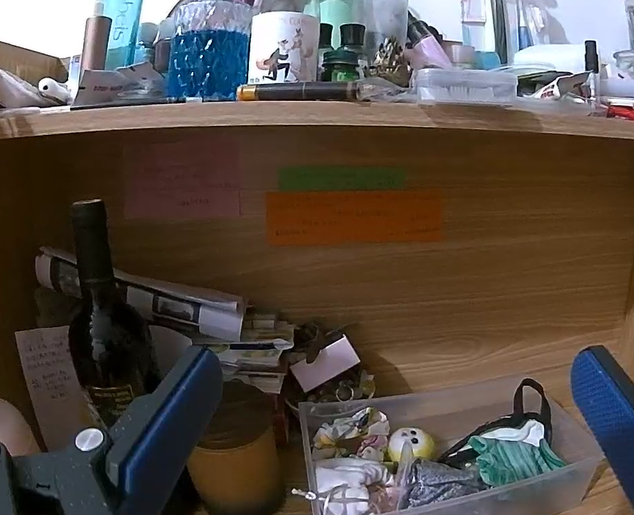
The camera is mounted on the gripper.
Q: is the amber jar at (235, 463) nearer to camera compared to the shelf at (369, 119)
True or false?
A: false
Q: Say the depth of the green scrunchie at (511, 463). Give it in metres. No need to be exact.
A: 0.31 metres
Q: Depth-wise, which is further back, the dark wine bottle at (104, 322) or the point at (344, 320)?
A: the point at (344, 320)
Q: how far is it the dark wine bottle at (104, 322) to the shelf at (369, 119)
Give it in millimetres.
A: 233 millimetres
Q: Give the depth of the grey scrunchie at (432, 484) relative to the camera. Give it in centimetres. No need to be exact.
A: 29 centimetres
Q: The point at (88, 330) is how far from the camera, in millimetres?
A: 275 millimetres
